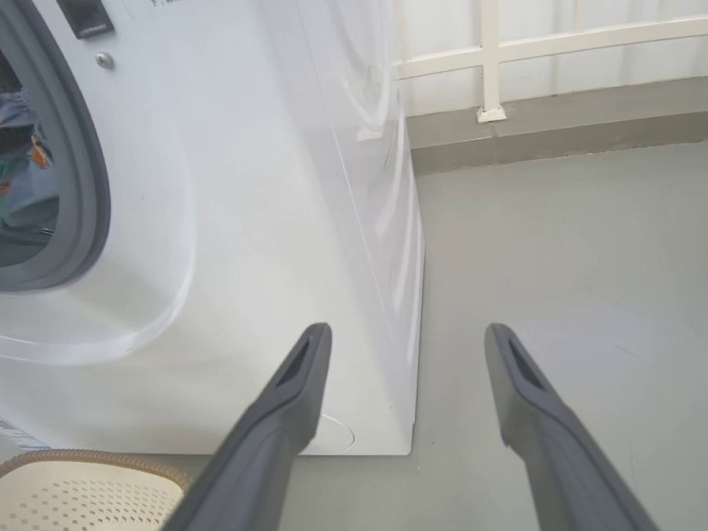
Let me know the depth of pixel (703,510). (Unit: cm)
29.2 cm
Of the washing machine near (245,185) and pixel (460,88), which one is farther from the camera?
pixel (460,88)
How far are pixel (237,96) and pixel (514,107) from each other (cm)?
91.5 cm
